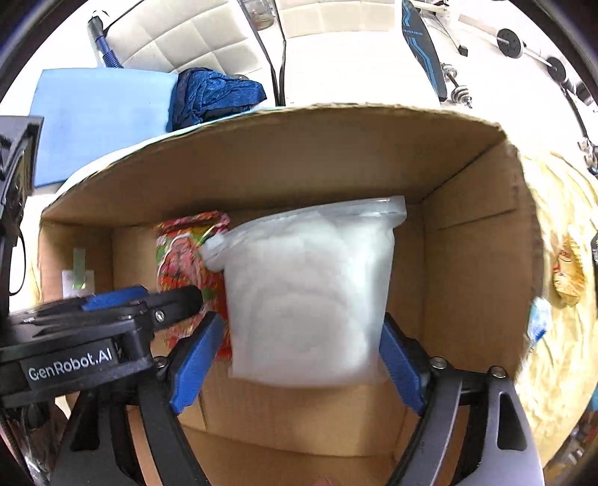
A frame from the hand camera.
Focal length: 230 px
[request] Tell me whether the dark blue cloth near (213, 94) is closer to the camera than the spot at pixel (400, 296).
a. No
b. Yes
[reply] a
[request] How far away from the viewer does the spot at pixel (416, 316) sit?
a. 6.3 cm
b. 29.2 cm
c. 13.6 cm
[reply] c
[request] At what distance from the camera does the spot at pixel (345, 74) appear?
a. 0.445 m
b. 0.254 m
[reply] a
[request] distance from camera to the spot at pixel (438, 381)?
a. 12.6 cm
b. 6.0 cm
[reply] b
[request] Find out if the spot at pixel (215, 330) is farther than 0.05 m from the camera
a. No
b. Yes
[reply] b
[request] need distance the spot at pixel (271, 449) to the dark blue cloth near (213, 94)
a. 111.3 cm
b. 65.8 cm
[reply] b
